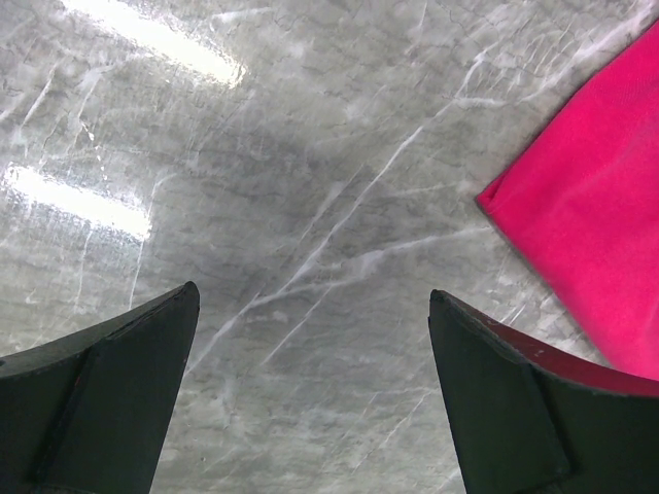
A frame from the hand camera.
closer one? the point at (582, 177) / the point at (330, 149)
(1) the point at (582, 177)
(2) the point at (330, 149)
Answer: (2)
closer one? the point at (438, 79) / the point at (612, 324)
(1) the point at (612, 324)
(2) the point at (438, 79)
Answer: (2)
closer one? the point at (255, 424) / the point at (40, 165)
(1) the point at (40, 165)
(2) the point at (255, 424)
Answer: (1)
